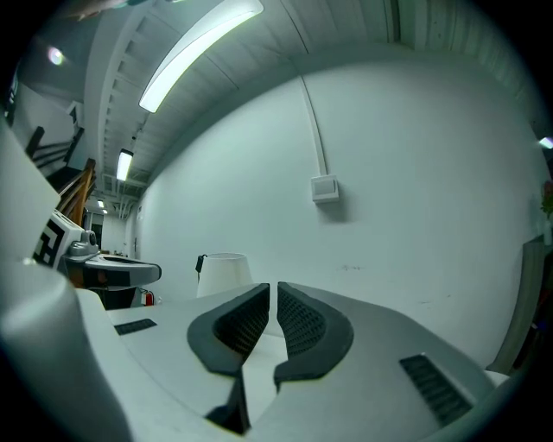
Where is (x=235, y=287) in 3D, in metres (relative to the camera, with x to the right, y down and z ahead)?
(-0.115, 0.198, 0.342)

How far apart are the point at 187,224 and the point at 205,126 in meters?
0.952

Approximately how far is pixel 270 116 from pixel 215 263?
2.552 ft

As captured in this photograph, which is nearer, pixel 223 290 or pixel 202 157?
pixel 223 290

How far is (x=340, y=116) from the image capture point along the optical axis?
432 millimetres

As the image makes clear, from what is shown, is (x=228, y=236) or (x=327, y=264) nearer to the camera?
(x=327, y=264)

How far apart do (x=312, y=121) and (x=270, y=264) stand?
653 millimetres

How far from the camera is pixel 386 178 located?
34.3 cm

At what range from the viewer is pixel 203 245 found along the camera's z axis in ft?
2.412

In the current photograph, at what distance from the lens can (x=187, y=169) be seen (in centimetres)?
102.2

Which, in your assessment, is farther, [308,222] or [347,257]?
[308,222]

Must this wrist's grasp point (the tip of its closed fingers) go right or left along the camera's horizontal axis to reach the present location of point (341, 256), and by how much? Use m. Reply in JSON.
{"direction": "right", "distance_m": 0.224}

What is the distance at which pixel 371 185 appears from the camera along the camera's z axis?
0.366 meters

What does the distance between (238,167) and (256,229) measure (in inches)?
14.25

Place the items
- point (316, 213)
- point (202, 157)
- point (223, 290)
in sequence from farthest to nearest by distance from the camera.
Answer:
point (202, 157) → point (316, 213) → point (223, 290)

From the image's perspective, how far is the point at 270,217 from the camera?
1.752 ft

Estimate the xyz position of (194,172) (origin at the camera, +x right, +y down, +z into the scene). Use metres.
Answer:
(-0.655, -0.387, 0.928)

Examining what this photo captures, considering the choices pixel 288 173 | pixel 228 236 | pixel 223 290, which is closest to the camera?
pixel 223 290

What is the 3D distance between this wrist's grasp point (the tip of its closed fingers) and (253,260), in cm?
46.5

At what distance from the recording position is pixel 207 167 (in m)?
0.833

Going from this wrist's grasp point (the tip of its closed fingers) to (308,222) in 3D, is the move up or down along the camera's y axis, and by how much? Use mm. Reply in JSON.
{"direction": "up", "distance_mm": 43}

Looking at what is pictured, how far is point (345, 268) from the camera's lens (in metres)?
0.377

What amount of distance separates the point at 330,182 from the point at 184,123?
1871 millimetres

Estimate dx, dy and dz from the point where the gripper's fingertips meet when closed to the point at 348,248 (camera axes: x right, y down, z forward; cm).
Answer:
(24.4, 4.0, 27.5)

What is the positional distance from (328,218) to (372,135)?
0.367 m

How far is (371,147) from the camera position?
0.372m

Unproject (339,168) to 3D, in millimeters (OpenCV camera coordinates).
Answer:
(231, -183, 423)
